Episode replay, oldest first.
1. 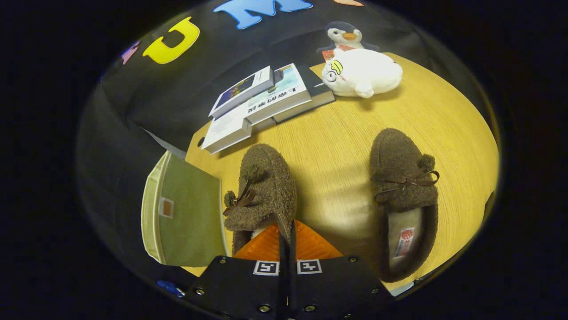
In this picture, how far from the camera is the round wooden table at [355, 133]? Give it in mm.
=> 248
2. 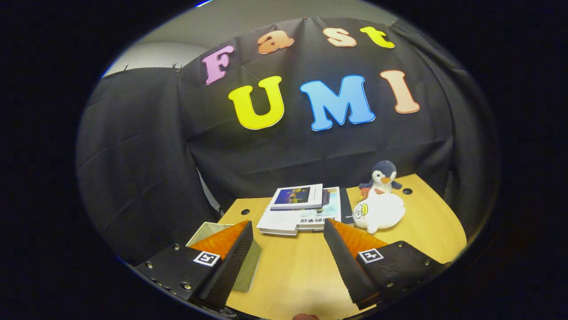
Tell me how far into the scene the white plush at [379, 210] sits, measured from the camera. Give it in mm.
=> 394
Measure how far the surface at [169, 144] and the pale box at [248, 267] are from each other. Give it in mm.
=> 969
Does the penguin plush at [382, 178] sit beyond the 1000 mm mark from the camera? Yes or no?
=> no
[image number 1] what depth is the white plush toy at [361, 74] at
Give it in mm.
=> 208
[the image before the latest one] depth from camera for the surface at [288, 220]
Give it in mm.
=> 122
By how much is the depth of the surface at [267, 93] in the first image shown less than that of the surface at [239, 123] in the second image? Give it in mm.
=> 475
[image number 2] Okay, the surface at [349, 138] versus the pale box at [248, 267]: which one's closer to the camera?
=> pale box at [248, 267]
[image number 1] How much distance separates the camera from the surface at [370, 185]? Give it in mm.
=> 195
